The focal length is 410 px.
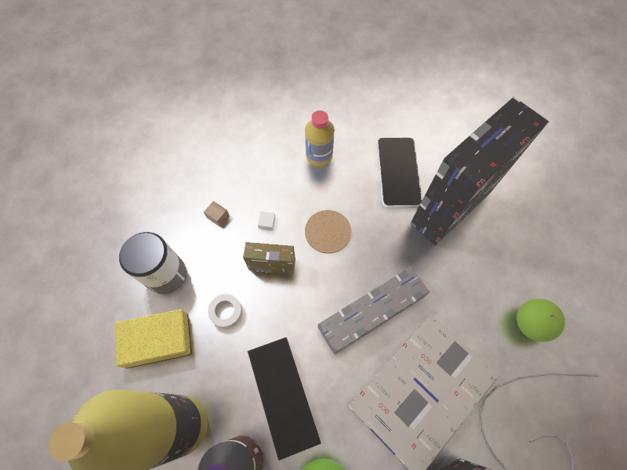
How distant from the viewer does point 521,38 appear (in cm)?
94.7

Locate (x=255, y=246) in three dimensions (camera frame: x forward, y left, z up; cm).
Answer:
(67.4, 9.7, -1.9)

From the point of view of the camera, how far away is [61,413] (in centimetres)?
63.9

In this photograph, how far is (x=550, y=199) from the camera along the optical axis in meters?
0.783

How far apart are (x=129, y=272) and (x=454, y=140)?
2.164 ft

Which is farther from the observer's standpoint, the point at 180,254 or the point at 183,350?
the point at 180,254

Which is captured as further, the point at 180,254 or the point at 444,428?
the point at 180,254

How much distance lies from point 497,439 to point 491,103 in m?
0.655

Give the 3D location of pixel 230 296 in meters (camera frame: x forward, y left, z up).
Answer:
(0.692, 0.142, -0.104)

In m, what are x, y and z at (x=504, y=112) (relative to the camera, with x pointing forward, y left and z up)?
(0.592, -0.277, 0.178)

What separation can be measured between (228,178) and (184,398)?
41.0 cm

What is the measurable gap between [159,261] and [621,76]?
1036 mm

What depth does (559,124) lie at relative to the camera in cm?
85.1

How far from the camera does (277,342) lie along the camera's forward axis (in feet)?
2.143

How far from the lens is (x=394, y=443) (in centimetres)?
61.1

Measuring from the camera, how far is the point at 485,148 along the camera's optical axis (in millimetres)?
568

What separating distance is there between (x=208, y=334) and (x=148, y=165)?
0.367m

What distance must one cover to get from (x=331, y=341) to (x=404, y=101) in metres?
0.538

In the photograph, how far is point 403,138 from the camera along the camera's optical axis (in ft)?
2.722

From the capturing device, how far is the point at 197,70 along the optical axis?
0.912m
